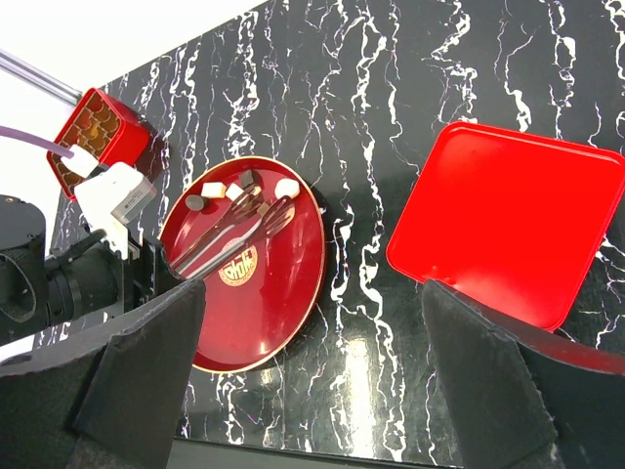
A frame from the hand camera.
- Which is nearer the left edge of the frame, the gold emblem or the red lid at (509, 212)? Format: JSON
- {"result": "the gold emblem"}
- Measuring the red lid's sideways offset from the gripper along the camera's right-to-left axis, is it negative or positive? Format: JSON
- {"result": "negative"}
